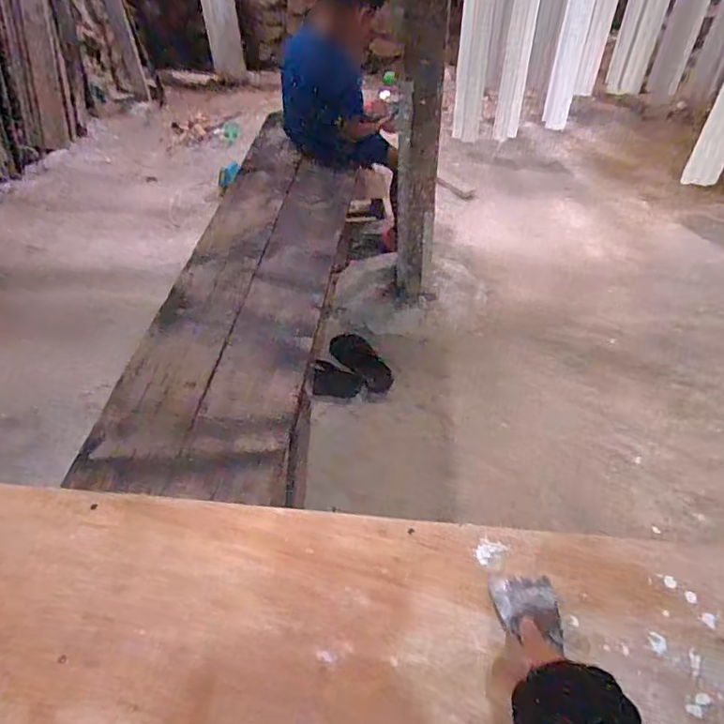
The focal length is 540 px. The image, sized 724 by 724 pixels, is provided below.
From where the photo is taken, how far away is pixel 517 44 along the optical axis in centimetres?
230.1

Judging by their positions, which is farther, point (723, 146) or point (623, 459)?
point (723, 146)

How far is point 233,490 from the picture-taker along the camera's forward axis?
90.4 cm

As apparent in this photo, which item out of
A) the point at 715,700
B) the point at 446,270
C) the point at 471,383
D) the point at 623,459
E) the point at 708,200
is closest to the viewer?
the point at 715,700

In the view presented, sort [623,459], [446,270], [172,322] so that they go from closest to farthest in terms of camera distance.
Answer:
1. [172,322]
2. [623,459]
3. [446,270]

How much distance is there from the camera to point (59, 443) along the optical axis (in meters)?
2.001

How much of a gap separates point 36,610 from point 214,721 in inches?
8.56

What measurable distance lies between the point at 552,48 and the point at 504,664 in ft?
8.135

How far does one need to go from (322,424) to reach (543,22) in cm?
190.6

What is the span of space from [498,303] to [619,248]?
0.520 metres

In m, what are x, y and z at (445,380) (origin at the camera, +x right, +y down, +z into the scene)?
(0.267, 0.058, 1.718)

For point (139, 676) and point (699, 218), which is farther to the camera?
point (699, 218)

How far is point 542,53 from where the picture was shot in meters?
2.301

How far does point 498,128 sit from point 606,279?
1.025m

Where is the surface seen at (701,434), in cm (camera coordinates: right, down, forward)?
(98.6, 21.1, 156.7)

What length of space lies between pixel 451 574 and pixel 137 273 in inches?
84.77

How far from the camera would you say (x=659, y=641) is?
0.494m

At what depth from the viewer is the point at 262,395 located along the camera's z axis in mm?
1048

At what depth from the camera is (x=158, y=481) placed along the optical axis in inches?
36.73

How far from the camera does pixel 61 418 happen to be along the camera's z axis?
6.764 ft

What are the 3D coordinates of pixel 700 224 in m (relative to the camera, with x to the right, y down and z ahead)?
(1.423, -0.578, 2.274)

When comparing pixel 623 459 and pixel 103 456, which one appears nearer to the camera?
pixel 103 456

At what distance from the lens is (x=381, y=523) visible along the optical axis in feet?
1.922
